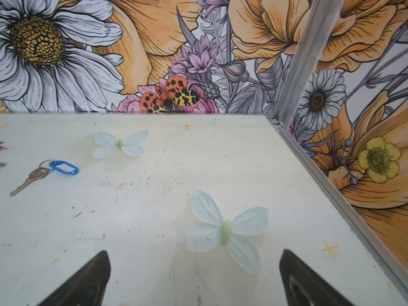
Query: What's the distance from my viewpoint to the surface at (226, 107)? I need it in centimetres. Roughly is fine. Digits only.
Result: 49
Query: Check: the surface at (378, 278) nearer than 10 cm to camera?
Result: no
Query: Now determine: the surface at (339, 72) or the surface at (272, 217), which is farther from the camera?
Result: surface at (339, 72)
Query: Is the surface at (196, 181) nearer to the camera than the surface at (47, 119), or the other way round?
Result: surface at (196, 181)
Query: Is the surface at (311, 219) less than 50 cm out from the lens?
Result: yes
